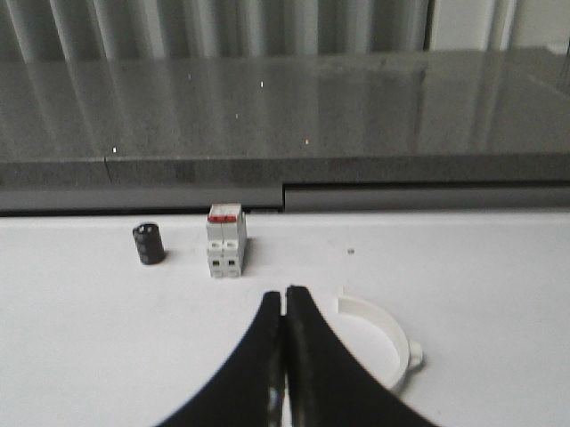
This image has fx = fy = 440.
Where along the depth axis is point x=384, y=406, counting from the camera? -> About 0.065 m from the camera.
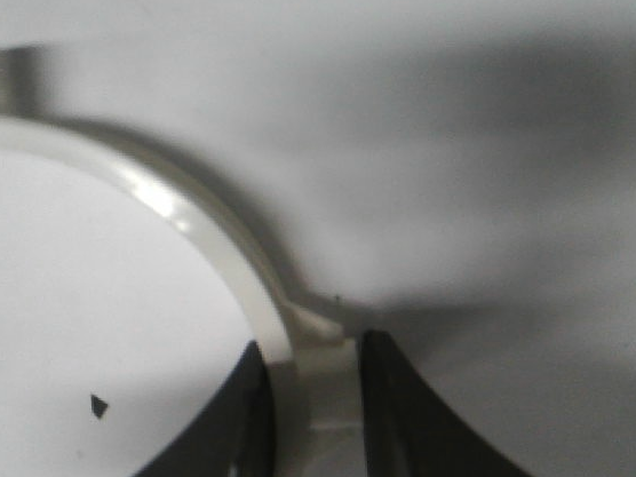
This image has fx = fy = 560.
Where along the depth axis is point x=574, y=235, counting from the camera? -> About 0.126 m from the camera.
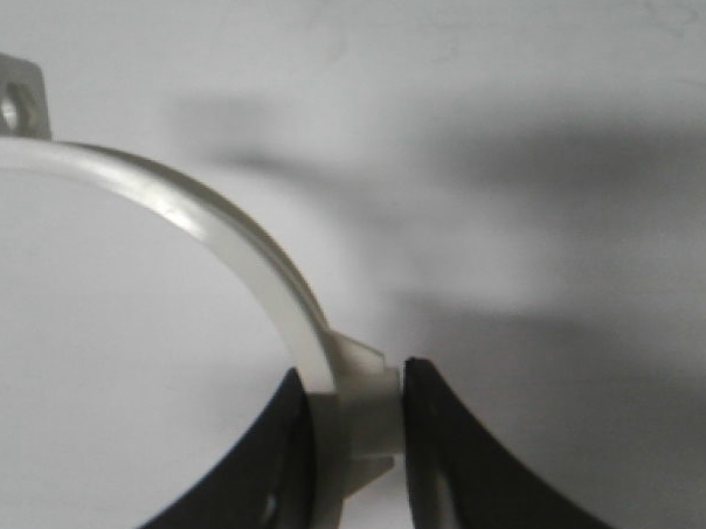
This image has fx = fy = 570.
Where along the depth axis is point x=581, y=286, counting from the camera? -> About 0.160 m from the camera.
